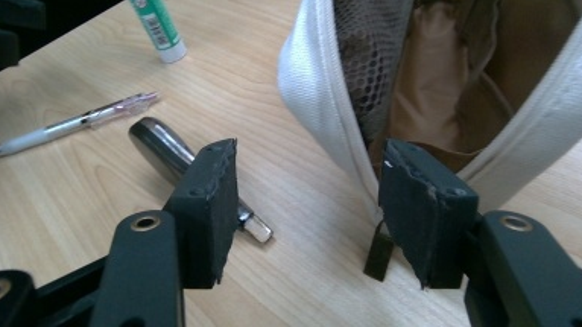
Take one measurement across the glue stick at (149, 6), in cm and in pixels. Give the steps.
Physical size ~ 2.4 cm
Edge pixels: (136, 14), (162, 0)
Size in the image = sqrt((162 - 136)**2 + (14 - 0)**2) = 30 px
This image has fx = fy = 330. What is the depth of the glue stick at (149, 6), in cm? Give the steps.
Distance from the camera = focal length * physical size / size in the image = 330 * 2.4 / 30 = 26.4 cm
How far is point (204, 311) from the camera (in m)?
0.16
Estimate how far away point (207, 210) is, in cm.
6.8
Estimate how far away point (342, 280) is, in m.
0.15
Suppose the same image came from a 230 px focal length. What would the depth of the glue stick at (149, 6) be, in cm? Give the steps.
Distance from the camera = focal length * physical size / size in the image = 230 * 2.4 / 30 = 18.4 cm
